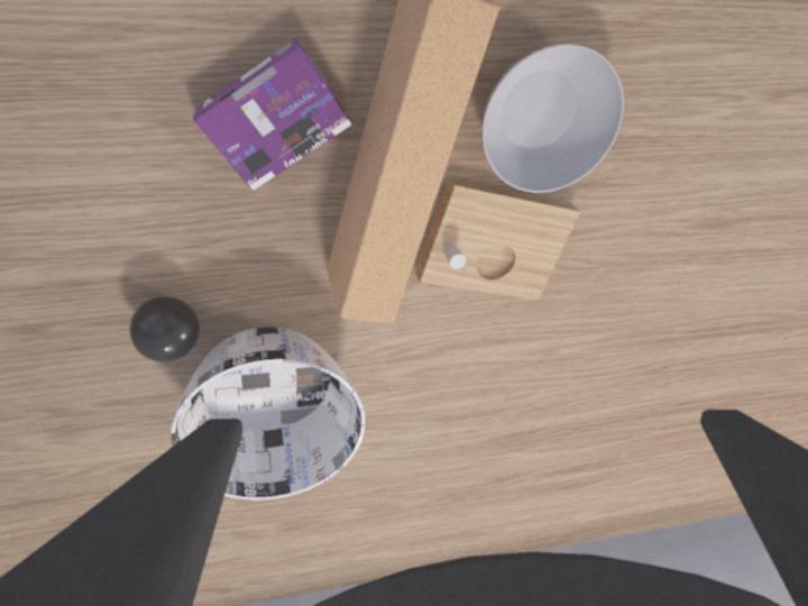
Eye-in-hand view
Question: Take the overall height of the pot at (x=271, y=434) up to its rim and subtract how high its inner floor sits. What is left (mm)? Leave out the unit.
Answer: 54

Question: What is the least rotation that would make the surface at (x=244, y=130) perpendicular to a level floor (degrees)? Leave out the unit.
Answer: 90

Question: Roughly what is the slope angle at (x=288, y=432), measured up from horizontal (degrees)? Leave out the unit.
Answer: 68

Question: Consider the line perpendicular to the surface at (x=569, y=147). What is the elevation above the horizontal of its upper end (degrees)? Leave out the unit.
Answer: 52

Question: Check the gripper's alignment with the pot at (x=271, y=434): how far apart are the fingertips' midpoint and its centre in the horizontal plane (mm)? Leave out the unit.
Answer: 242

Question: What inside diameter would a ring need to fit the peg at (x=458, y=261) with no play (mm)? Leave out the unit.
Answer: 11

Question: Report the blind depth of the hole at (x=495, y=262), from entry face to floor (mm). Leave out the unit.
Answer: 5

